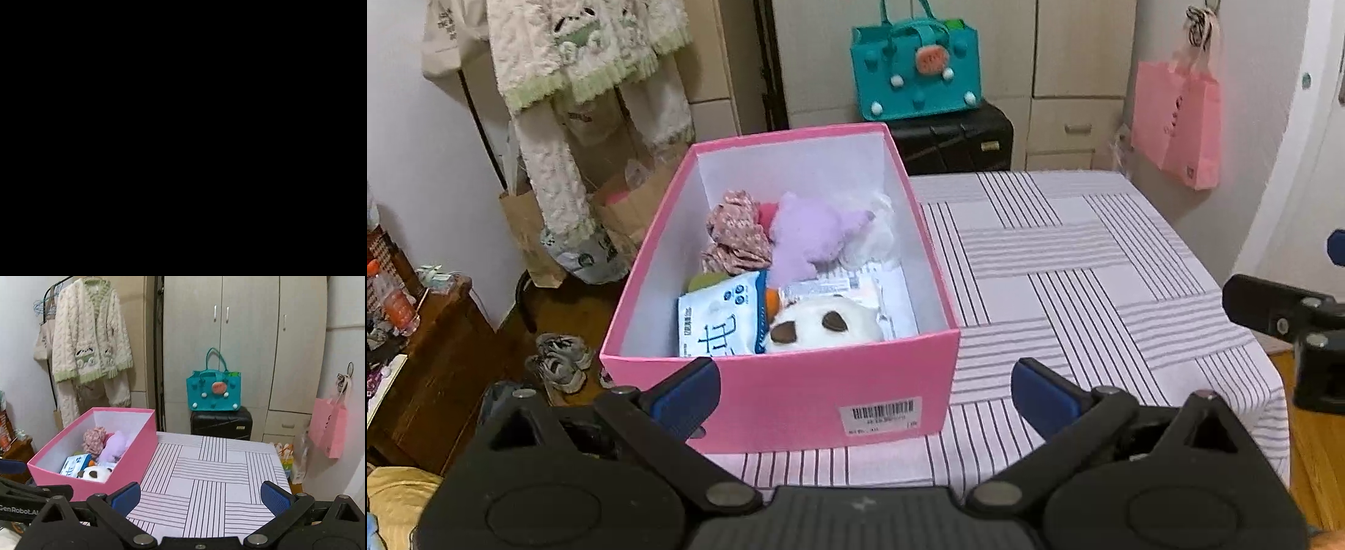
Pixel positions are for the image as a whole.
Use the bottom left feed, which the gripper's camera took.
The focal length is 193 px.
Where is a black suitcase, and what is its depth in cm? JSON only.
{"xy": [220, 422], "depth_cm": 105.3}
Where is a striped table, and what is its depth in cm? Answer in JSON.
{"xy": [216, 481], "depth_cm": 42.8}
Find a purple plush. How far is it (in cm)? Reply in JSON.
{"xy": [115, 446], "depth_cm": 44.1}
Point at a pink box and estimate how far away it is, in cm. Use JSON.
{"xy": [140, 457], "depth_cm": 39.9}
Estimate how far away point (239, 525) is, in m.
0.324
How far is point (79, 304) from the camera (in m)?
0.679
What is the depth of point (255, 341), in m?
1.008
